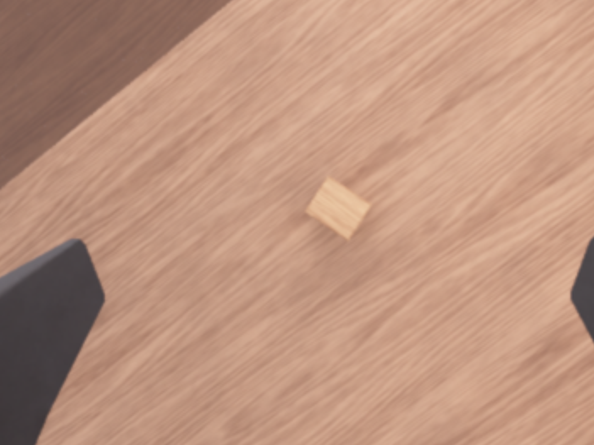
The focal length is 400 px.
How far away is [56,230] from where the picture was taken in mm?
388

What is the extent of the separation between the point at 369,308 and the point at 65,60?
1.405m

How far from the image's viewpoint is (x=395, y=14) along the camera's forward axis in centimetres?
32.3

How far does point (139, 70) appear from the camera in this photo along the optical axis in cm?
127.3

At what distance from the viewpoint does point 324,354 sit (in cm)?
34.7

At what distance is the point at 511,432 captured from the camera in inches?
12.64

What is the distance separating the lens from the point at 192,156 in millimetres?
362

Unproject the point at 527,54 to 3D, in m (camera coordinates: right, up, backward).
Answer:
(0.190, 0.138, -0.305)

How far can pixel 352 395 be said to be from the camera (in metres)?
0.344

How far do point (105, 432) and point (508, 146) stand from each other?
16.87 inches

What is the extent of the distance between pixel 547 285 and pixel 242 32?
1.097 feet

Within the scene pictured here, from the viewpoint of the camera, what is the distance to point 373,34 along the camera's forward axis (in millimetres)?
327

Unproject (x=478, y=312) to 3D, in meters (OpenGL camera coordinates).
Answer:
(0.149, -0.073, -0.322)

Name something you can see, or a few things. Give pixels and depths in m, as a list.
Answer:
- block (339, 208): 0.294 m
